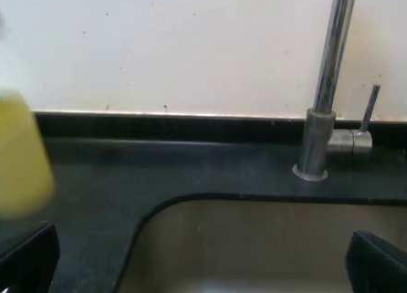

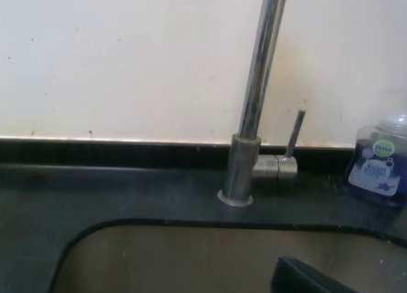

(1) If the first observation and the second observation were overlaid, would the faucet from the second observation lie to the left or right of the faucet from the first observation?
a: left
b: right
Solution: a: left
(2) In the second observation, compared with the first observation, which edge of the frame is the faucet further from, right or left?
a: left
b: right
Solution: b: right
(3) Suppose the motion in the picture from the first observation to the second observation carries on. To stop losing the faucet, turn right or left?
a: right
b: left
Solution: b: left
